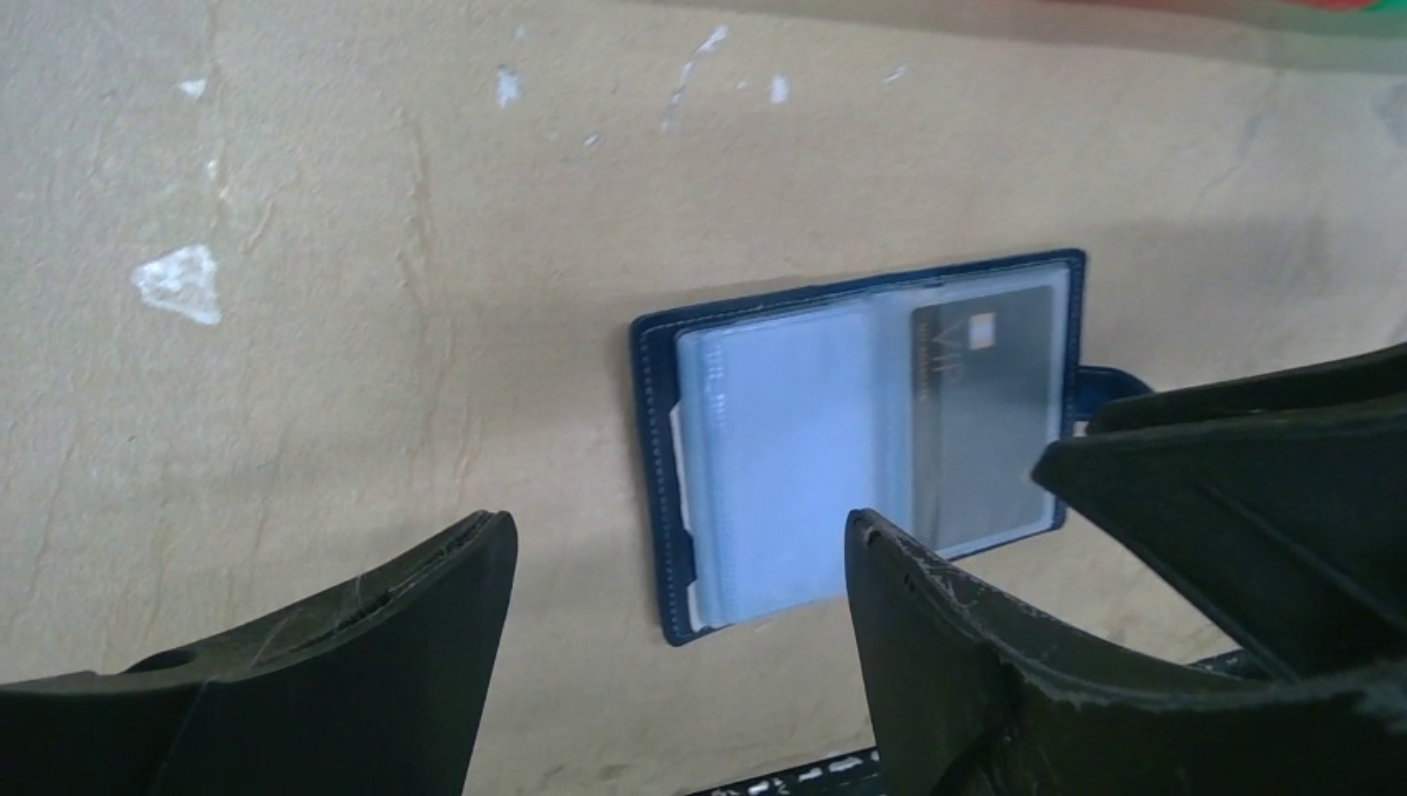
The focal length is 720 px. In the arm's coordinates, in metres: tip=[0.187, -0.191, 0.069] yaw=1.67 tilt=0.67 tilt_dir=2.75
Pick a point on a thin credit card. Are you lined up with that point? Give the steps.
Thin credit card: at (984, 352)
Where the gripper would land if lowered vertically: (611, 443)
Gap right in the picture ≈ 0.120 m
Gap up in the picture ≈ 0.021 m
Picture right, in the arm's axes = (cos(yaw), sin(yaw)) = (cos(1.67), sin(1.67)) = (-0.099, 0.995)
Picture up, in the arm's axes = (-sin(yaw), cos(yaw)) = (-0.995, -0.099)
Move = gap right × picture right + gap up × picture up = 0.120 × (-0.099, 0.995) + 0.021 × (-0.995, -0.099) = (-0.033, 0.117) m
New position = tip + move = (0.187, -0.191) + (-0.033, 0.117) = (0.154, -0.074) m
Distance to move = √((-0.033)² + 0.117²) = 0.122 m
Lined up (within 0.02 m)? 0.122 ≥ 0.02, so no
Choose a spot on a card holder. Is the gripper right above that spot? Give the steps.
Card holder: at (881, 390)
Where the gripper would land if lowered vertically: (611, 443)
Gap right in the picture ≈ 0.082 m
Gap up in the picture ≈ 0.011 m
Picture right, in the arm's axes = (cos(yaw), sin(yaw)) = (cos(1.67), sin(1.67)) = (-0.099, 0.995)
Picture up, in the arm's axes = (-sin(yaw), cos(yaw)) = (-0.995, -0.099)
Move = gap right × picture right + gap up × picture up = 0.082 × (-0.099, 0.995) + 0.011 × (-0.995, -0.099) = (-0.019, 0.081) m
New position = tip + move = (0.187, -0.191) + (-0.019, 0.081) = (0.168, -0.110) m
Distance to move = √((-0.019)² + 0.081²) = 0.083 m
Lined up (within 0.02 m)? 0.083 ≥ 0.02, so no
